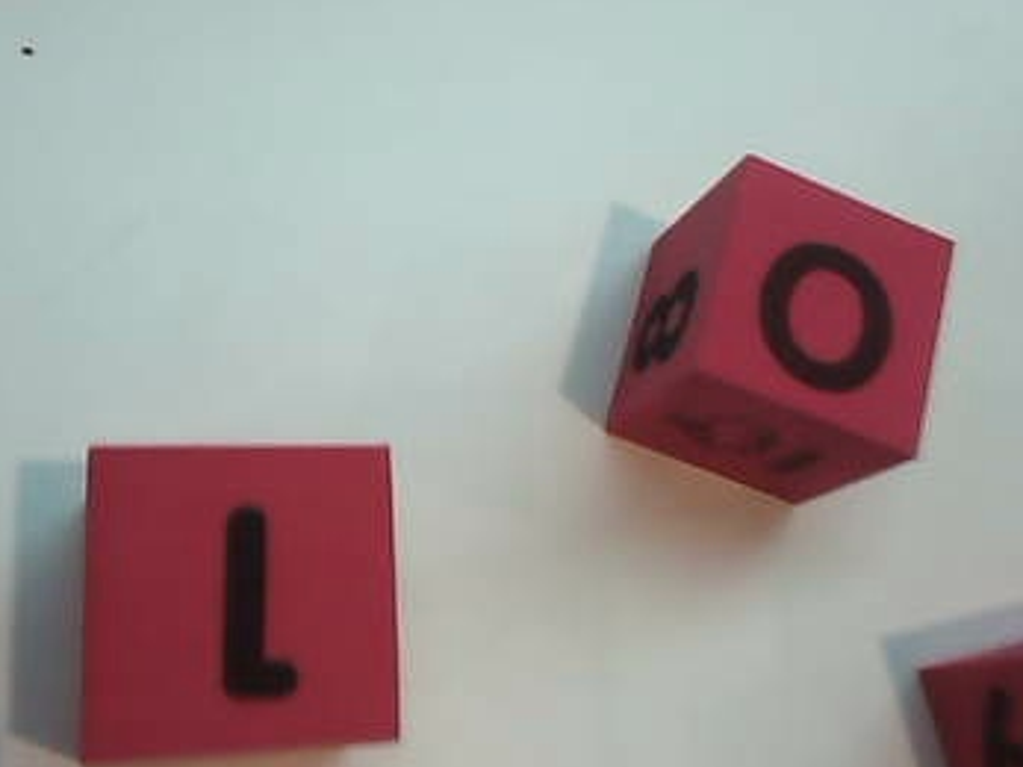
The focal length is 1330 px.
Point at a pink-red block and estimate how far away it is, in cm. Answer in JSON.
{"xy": [788, 314], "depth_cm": 27.0}
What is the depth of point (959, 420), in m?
0.336
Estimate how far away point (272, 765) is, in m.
0.264
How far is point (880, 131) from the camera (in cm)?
35.6
